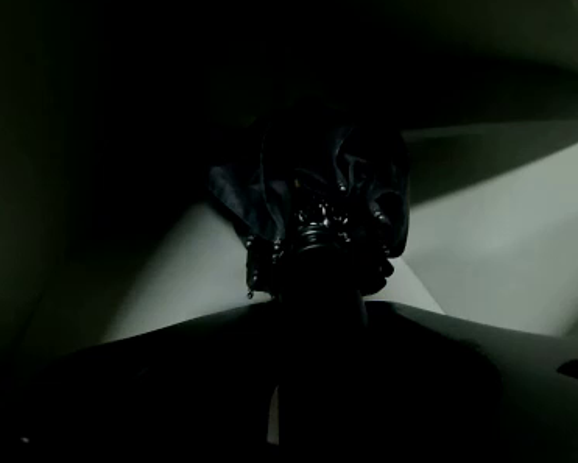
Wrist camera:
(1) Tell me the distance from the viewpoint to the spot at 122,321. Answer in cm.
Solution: approximately 12.0 cm
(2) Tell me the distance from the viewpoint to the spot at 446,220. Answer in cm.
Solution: approximately 18.6 cm
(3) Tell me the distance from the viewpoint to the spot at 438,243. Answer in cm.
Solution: approximately 19.5 cm
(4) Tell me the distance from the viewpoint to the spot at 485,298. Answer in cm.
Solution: approximately 14.7 cm
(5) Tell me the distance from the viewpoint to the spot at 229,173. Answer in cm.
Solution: approximately 12.1 cm
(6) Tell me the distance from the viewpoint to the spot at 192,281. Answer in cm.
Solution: approximately 16.0 cm
